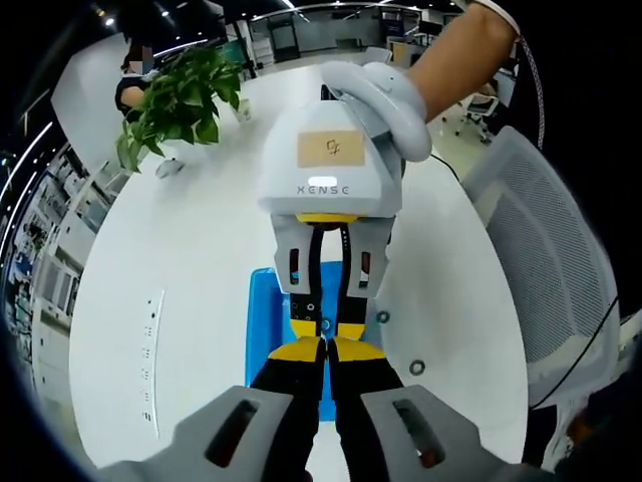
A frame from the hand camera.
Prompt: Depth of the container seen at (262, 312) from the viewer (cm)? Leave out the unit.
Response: 23.3

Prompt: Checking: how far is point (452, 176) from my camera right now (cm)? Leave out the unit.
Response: 35.7

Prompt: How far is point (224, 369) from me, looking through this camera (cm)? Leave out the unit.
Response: 22.0

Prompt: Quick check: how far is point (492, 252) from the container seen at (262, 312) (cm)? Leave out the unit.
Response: 34.6

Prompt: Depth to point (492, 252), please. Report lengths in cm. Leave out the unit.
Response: 25.9

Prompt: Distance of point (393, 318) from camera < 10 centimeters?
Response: no

